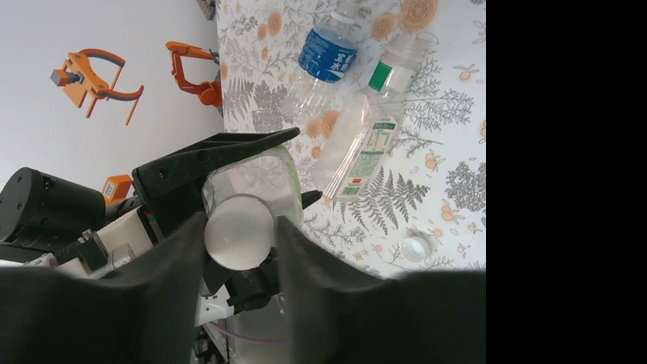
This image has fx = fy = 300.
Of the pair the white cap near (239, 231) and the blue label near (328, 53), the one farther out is the blue label.
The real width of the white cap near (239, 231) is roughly 3 centimetres.
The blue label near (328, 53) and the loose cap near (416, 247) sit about 26 centimetres from each other.
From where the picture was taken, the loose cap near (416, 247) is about 35 centimetres away.
